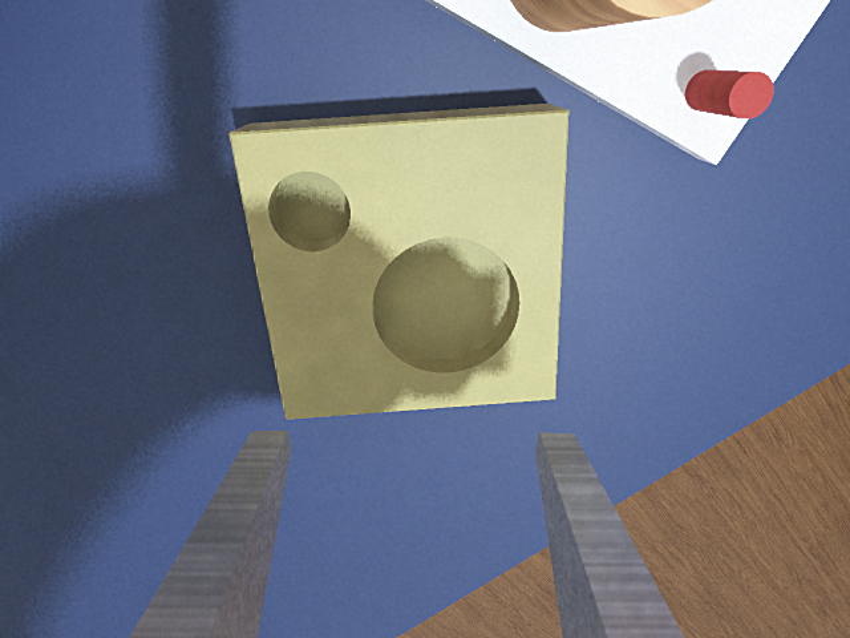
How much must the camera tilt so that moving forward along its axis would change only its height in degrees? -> around 25 degrees
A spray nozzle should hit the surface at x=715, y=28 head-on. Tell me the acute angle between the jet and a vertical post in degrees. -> around 0 degrees
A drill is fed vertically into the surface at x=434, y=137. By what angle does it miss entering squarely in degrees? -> around 0 degrees
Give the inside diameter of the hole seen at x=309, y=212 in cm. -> around 2 centimeters
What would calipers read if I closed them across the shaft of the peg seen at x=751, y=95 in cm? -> around 1 centimeter
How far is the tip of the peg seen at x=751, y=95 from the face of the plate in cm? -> around 2 centimeters
